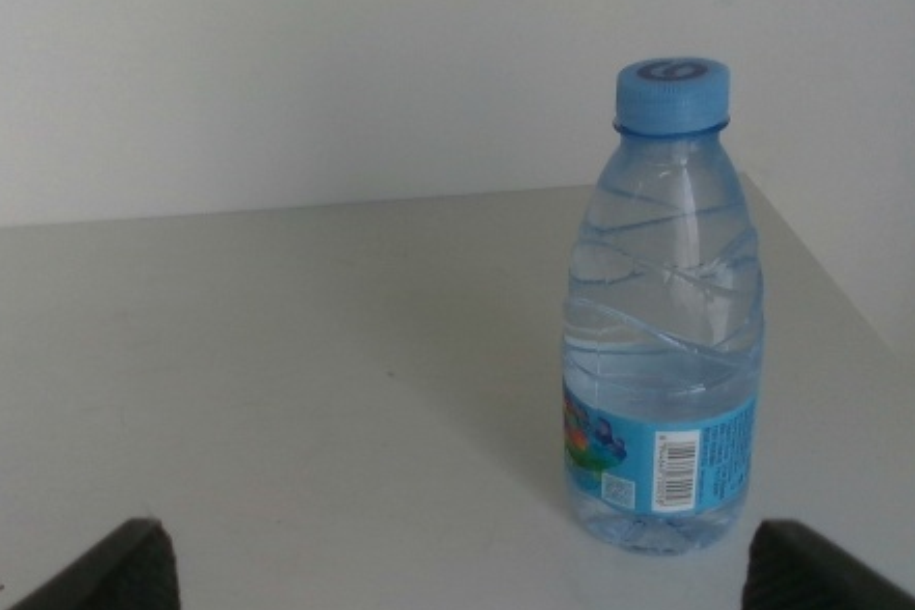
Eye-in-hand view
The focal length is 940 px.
Query: If you swept your eyes down from the top edge of the picture, which of the bottle at (664, 301) or the blue cap at (673, 90) would you come to first?
Result: The blue cap.
Query: Would making a life-size cutout of the blue cap at (673, 90) as large as the bottle at (664, 301) really is require scaling it up?
Result: Yes.
